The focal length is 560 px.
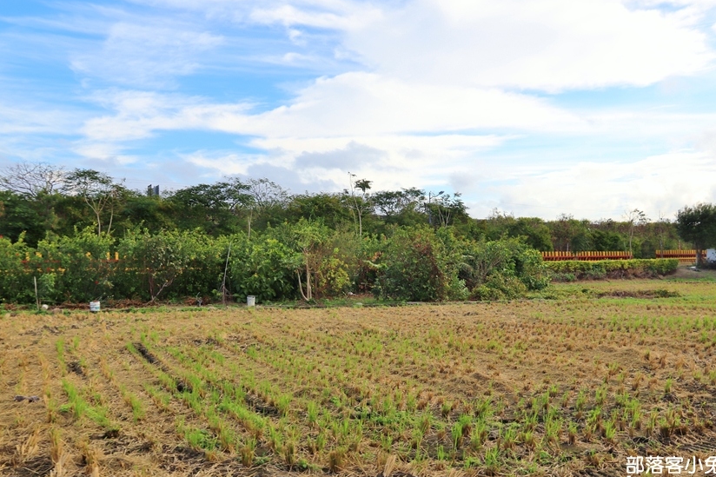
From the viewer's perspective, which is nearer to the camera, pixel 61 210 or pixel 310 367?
pixel 310 367

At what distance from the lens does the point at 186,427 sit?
13.6 feet

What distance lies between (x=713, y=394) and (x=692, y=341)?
9.57 feet

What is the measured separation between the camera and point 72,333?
28.2 ft

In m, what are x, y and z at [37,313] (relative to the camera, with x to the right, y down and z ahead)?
(-6.30, 1.47, 11.05)

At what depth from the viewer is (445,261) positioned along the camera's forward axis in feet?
47.0

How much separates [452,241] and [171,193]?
60.8ft

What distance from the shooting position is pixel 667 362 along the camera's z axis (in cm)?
623

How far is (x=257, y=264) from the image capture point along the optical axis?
1340 centimetres

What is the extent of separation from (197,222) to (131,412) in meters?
23.3

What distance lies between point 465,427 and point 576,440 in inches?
30.3

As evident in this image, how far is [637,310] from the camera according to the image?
37.4 ft

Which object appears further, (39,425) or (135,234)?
(135,234)

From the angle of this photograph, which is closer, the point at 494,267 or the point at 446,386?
the point at 446,386

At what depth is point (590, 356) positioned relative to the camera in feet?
21.8

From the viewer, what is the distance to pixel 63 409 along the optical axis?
4609mm

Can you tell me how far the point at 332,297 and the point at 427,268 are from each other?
250 cm

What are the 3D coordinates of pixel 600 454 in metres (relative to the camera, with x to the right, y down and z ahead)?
(1.58, 1.41, 3.64)

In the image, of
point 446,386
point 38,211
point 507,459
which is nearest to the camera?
point 507,459

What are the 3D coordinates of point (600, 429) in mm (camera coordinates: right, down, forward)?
(1788, 1408, 4125)

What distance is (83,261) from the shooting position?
12486mm

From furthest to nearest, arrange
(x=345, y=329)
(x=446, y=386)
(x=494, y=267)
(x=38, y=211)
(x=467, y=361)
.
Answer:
(x=38, y=211), (x=494, y=267), (x=345, y=329), (x=467, y=361), (x=446, y=386)

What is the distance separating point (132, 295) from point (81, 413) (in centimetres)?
914
